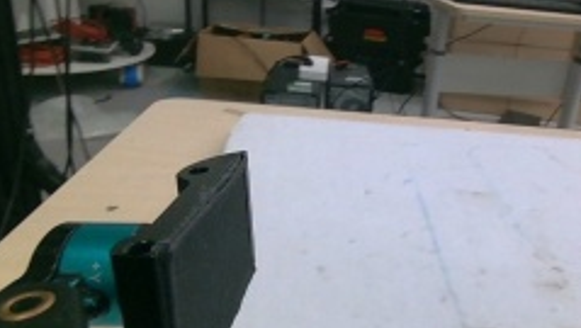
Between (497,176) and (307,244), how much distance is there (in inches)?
6.35

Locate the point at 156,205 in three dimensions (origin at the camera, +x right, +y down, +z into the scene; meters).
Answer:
(-0.081, 0.026, 0.342)

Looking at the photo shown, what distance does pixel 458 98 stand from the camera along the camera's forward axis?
8.589 feet

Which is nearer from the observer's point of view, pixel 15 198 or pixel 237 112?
pixel 237 112

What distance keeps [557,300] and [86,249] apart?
0.217 m

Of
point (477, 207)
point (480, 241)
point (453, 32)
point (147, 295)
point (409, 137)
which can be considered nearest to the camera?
point (147, 295)

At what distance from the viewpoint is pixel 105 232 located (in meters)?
0.086

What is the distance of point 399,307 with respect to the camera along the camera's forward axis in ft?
0.737

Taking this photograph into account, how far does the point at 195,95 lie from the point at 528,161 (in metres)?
2.322

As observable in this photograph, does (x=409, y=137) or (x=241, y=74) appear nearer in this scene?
(x=409, y=137)

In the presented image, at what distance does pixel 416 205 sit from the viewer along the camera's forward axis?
1.021ft

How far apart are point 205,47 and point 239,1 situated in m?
0.721

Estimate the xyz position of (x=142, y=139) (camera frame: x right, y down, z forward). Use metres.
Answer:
(-0.115, -0.019, 0.440)

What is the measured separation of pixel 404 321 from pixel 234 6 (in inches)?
122.39

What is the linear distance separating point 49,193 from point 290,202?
3.410ft

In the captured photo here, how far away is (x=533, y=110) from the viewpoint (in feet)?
8.307

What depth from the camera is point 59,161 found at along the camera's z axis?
73.61 inches

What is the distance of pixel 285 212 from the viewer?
0.989ft

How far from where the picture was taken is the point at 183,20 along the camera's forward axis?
3.120 metres

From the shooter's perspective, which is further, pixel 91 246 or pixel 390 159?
pixel 390 159

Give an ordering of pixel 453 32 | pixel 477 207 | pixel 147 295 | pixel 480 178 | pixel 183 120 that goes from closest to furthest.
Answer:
1. pixel 147 295
2. pixel 477 207
3. pixel 480 178
4. pixel 183 120
5. pixel 453 32

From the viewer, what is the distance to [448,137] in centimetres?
41.9

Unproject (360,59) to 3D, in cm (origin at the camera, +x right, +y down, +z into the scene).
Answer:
(38.0, -55.5, 277.4)
